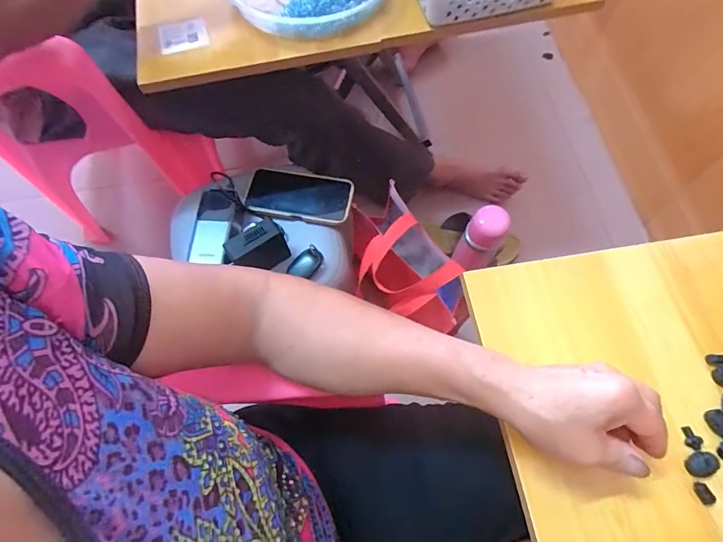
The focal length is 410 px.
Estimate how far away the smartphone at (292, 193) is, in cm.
64.5
